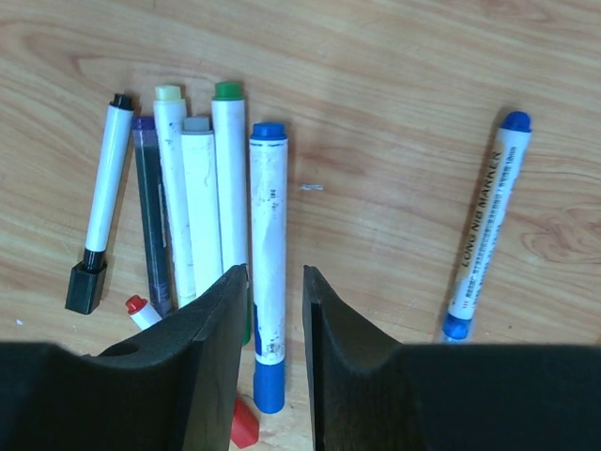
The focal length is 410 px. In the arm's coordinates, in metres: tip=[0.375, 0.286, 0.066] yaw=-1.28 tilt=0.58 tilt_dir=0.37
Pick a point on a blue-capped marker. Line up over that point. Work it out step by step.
Blue-capped marker: pixel (269, 216)
Spot straight below the gripper: (279, 250)
Error right in the image ≈ -0.005 m
Error up in the image ≈ 0.015 m
Image right, in the arm's axes = (cos(yaw), sin(yaw)) = (cos(-1.28), sin(-1.28)) = (0.287, -0.958)
Image up, in the arm's axes = (-sin(yaw), cos(yaw)) = (0.958, 0.287)
Move = error right × image right + error up × image up = -0.005 × (0.287, -0.958) + 0.015 × (0.958, 0.287) = (0.013, 0.009) m
Target = tip + move = (0.375, 0.286) + (0.013, 0.009) = (0.388, 0.295) m
Distance to move = √(0.013² + 0.009²) = 0.016 m
Lined up before moving (within 0.02 m)? 0.016 < 0.02, so yes
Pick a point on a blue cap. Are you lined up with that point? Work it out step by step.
Blue cap: pixel (269, 387)
Spot straight below the gripper: (279, 250)
Error right in the image ≈ -0.007 m
Error up in the image ≈ -0.075 m
Image right, in the arm's axes = (cos(yaw), sin(yaw)) = (cos(-1.28), sin(-1.28)) = (0.287, -0.958)
Image up, in the arm's axes = (-sin(yaw), cos(yaw)) = (0.958, 0.287)
Move = error right × image right + error up × image up = -0.007 × (0.287, -0.958) + (-0.075) × (0.958, 0.287) = (-0.074, -0.015) m
Target = tip + move = (0.375, 0.286) + (-0.074, -0.015) = (0.301, 0.271) m
Distance to move = √((-0.074)² + (-0.015)²) = 0.076 m
Lined up (within 0.02 m)? 0.076 ≥ 0.02, so no
